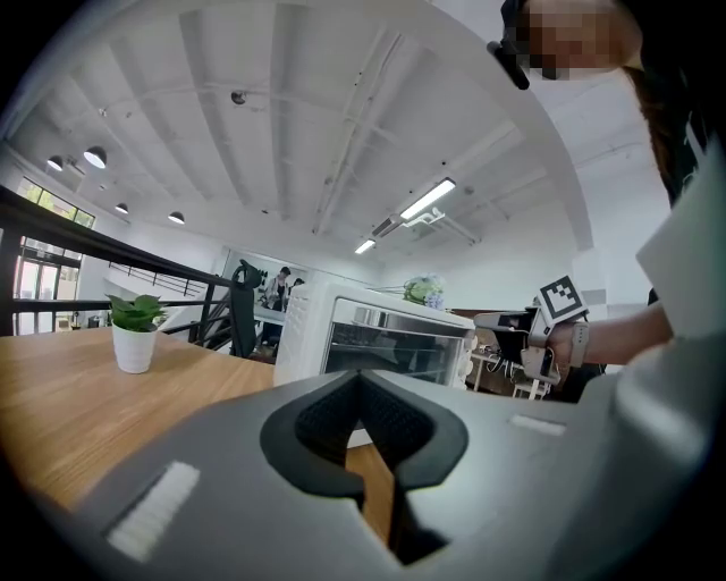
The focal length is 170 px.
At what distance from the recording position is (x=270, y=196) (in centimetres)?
443.4

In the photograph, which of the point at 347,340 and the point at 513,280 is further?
the point at 513,280

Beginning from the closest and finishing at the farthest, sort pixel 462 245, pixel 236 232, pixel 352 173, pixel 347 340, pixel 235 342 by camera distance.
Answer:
1. pixel 347 340
2. pixel 235 342
3. pixel 352 173
4. pixel 462 245
5. pixel 236 232

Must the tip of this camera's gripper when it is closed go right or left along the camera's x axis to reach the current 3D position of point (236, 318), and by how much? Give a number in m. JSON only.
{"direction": "left", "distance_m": 0.713}

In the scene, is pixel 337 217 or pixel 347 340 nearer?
pixel 347 340

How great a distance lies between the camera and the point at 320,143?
8.204 feet

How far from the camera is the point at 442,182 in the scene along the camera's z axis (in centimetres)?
202.1

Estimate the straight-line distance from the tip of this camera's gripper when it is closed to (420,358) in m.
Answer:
0.27

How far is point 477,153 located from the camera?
1.70 meters

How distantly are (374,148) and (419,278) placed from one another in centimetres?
299.9

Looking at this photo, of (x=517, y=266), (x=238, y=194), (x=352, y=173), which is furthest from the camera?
(x=238, y=194)

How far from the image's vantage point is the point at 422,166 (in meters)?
2.44

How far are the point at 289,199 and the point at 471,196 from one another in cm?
454.3

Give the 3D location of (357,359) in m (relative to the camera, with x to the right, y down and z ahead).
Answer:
(-0.001, 0.115, 0.262)

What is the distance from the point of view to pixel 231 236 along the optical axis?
4822 millimetres

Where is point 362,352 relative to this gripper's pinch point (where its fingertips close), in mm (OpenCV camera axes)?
(-1, 51, 154)

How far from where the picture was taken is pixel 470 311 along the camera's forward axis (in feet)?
9.89

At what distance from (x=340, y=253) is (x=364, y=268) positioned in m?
1.08

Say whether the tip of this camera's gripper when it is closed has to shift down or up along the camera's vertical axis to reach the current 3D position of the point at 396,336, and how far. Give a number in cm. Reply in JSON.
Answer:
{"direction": "down", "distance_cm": 3.4}

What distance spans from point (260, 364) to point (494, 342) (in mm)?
3372

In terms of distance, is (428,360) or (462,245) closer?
(428,360)

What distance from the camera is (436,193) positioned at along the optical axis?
7.384ft

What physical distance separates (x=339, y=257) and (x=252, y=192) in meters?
3.60

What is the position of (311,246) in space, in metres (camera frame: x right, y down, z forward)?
(-1.654, -1.442, 5.848)

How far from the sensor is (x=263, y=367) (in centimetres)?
50.0

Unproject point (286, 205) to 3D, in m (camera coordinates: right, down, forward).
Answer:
(-2.222, -2.533, 4.795)

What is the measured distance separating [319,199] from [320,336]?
4.43 metres
